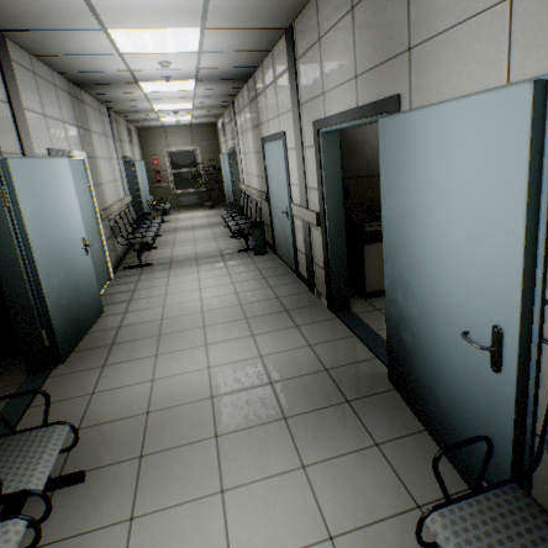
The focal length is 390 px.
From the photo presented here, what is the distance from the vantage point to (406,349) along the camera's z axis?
272 centimetres

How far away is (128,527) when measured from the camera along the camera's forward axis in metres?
2.29

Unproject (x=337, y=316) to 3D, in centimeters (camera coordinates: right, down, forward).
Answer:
(76, 49, 457)

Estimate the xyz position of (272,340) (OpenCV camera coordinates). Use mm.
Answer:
(0, 688, 4217)

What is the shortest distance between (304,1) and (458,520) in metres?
4.26

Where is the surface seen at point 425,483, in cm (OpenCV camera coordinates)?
(87, 119, 224)

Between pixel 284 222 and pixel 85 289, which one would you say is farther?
pixel 284 222

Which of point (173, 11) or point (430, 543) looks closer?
point (430, 543)

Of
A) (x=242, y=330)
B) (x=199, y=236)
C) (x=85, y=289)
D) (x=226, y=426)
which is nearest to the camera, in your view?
(x=226, y=426)

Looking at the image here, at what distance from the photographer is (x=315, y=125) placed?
4.13 m

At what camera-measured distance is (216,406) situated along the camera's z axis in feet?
10.6

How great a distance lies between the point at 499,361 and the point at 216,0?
3.80 metres

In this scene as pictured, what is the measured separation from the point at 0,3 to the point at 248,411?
392 cm

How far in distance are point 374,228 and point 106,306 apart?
12.8 ft

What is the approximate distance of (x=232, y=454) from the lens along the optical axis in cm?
269

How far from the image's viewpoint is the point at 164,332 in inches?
187

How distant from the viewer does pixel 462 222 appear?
1804 mm

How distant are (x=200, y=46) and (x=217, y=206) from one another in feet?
37.5

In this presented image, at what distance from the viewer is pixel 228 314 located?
506 cm

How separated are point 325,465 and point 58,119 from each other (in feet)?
18.6

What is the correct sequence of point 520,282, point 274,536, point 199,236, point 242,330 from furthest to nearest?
point 199,236
point 242,330
point 274,536
point 520,282

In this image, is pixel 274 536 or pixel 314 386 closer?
pixel 274 536

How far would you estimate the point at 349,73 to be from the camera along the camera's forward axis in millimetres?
3158
